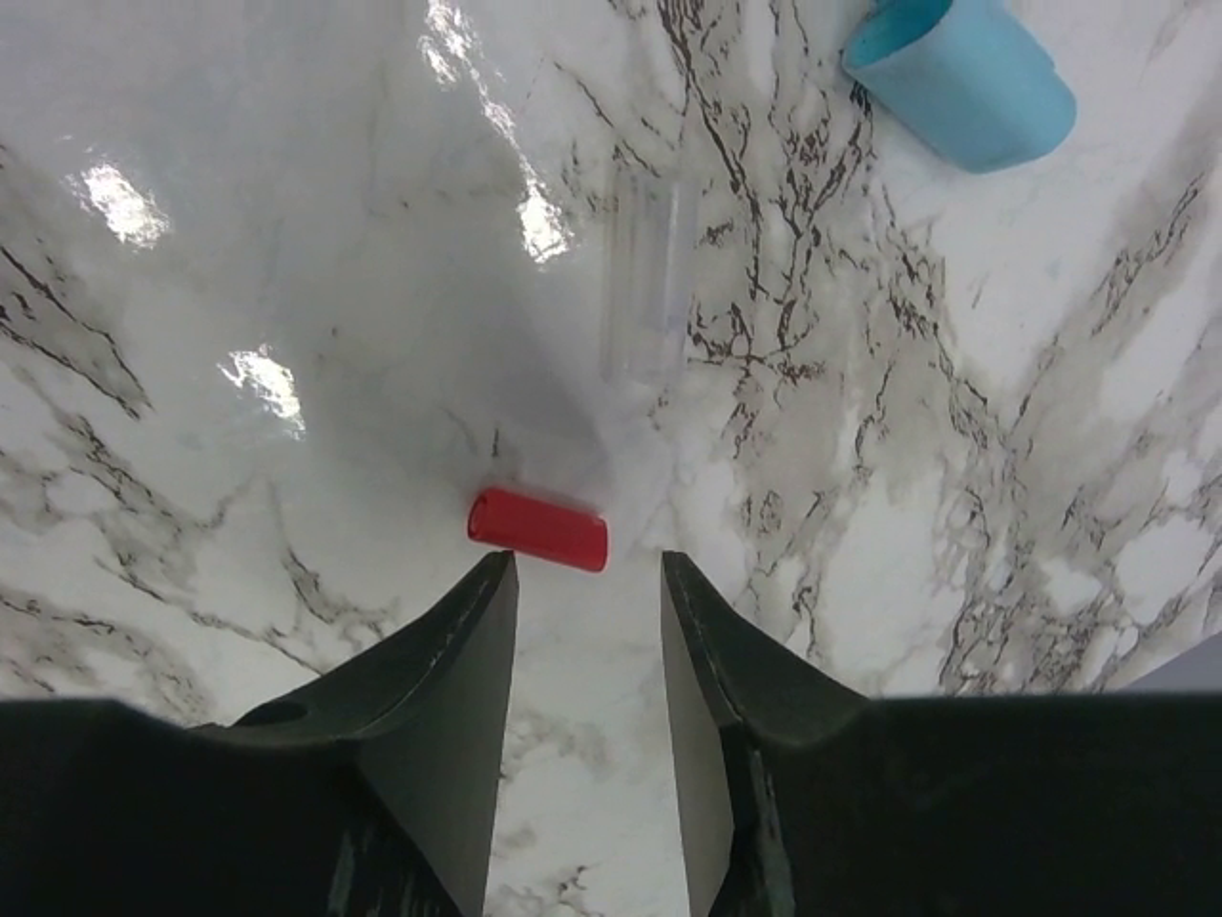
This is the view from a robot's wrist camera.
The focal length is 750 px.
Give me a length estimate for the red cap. 0.031 metres
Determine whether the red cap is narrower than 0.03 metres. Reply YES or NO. YES
